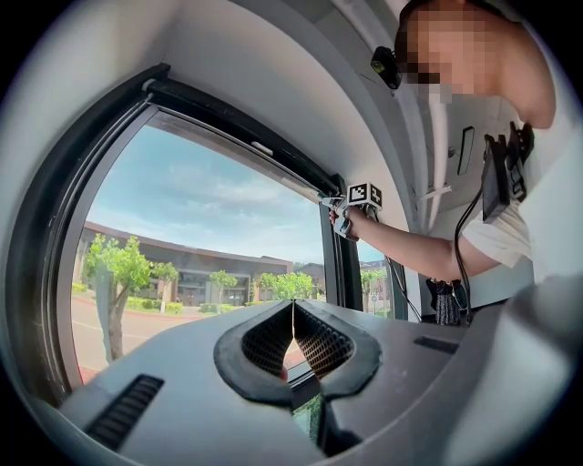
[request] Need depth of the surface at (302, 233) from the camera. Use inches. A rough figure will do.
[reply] 22
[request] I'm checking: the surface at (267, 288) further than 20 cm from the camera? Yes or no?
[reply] yes
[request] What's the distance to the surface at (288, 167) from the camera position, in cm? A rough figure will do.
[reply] 49
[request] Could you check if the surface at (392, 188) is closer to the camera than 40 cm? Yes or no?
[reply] no
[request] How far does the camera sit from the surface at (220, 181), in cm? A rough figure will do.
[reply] 38
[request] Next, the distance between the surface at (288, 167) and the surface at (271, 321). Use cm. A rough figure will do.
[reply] 50
